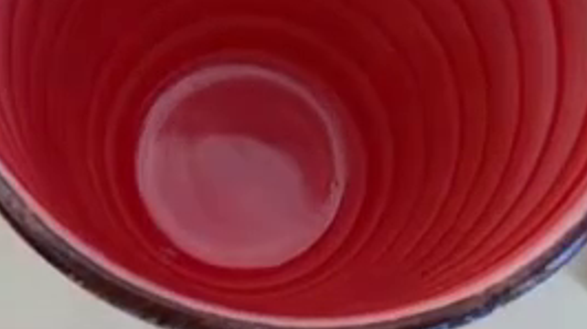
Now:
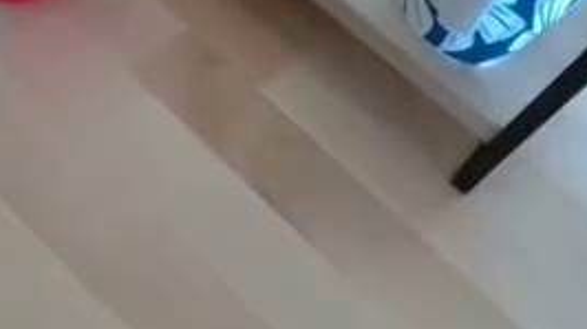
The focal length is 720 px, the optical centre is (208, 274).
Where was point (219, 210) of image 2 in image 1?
[542, 318]
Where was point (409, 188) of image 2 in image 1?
out of view
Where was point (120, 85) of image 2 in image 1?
hidden
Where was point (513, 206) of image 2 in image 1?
out of view
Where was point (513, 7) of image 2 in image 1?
out of view
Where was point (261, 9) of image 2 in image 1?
hidden
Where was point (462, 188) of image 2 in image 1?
out of view
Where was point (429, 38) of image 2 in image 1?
out of view
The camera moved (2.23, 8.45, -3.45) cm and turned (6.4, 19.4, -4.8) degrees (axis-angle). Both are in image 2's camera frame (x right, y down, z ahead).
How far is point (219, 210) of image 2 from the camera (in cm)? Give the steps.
Match in image 1: (542, 318)
Lens distortion: small
With the camera's turn undone = (542, 318) rotated by (-6.4, -19.4, 4.8) degrees = (272, 409)
Parallax in y = 409 - 210 = 199 px
Pixels from centre = 409 - 274 = 135 px
Depth = (focal length * move down - pixels from centre * move ahead) / parallax = (720 * 8.45 - 135 * (-3.45)) / 199 = (6084 - (-465.75)) / 199 = 6549.75 / 199 = 32.9 cm
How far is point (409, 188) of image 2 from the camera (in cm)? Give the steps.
Match in image 1: out of view, so can't triangulate
Depth ≈ 36.3 cm
